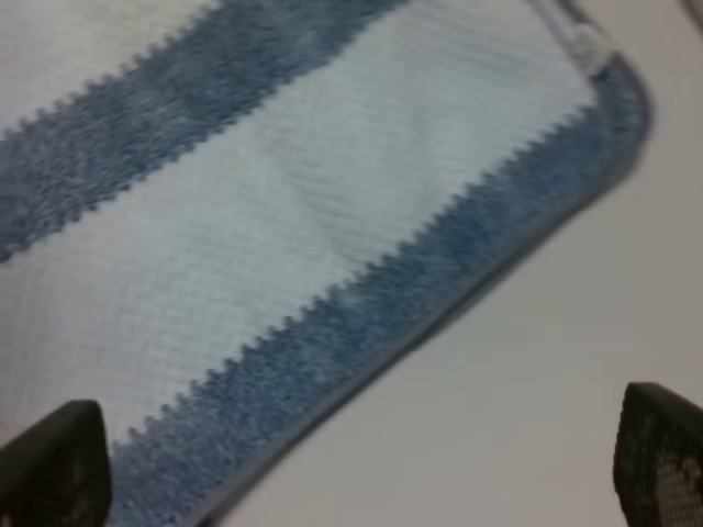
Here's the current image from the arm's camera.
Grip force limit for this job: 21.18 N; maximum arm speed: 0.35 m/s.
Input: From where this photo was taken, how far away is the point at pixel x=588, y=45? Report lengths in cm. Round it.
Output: 35 centimeters
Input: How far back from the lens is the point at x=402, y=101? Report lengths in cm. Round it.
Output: 33 centimeters
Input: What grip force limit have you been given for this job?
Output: The grip force limit is 21.18 N.
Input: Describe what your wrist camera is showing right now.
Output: A striped blue and white cloth lies on a plain, pale surface, running diagonally across the view. Dark gripper fingers show at the lower left and lower right edges. The image is somewhat blurry.
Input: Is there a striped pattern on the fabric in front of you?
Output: Yes, the fabric is striped.
